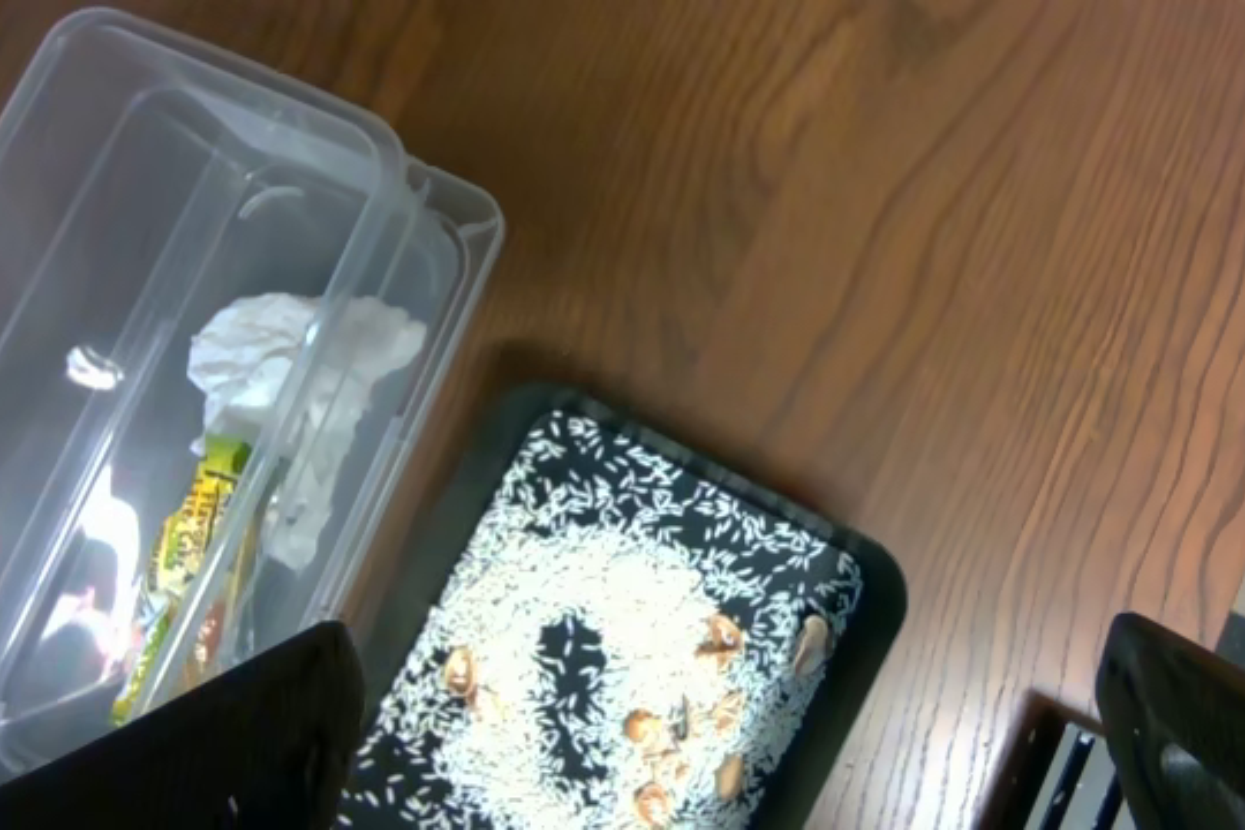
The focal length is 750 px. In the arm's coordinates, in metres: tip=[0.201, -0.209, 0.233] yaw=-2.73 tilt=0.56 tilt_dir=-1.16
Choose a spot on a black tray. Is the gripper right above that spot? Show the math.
Black tray: at (448, 526)
Where the gripper would land: (716, 561)
Offset right in the image ≈ -0.120 m
Offset up in the image ≈ 0.014 m
Image right, in the arm's axes = (cos(yaw), sin(yaw)) = (cos(-2.73), sin(-2.73)) = (-0.916, -0.400)
Image up, in the arm's axes = (-sin(yaw), cos(yaw)) = (0.400, -0.916)
Move = offset right × image right + offset up × image up = -0.120 × (-0.916, -0.400) + 0.014 × (0.400, -0.916) = (0.116, 0.035) m
Target = tip + move = (0.201, -0.209) + (0.116, 0.035) = (0.317, -0.174) m
Length of the move = √(0.116² + 0.035²) = 0.121 m
Lined up (within 0.02 m)? 0.121 ≥ 0.02, so no
